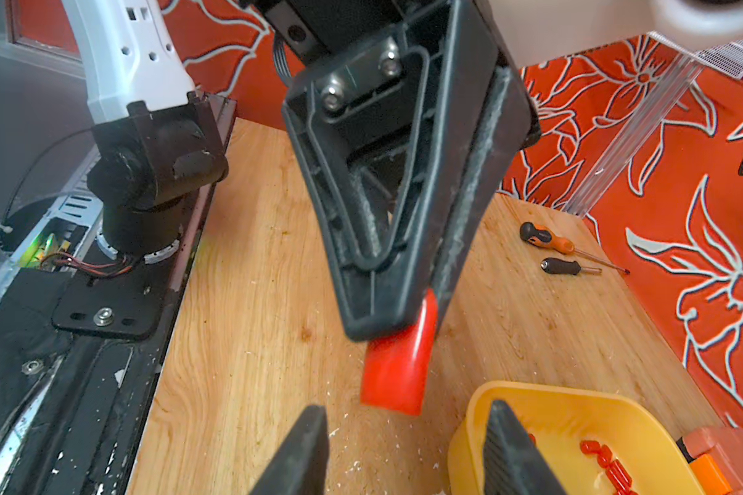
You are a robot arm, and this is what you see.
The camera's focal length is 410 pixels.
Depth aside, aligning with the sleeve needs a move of 3 millimetres left and 25 millimetres up.
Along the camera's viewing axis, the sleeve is 77 millimetres out.
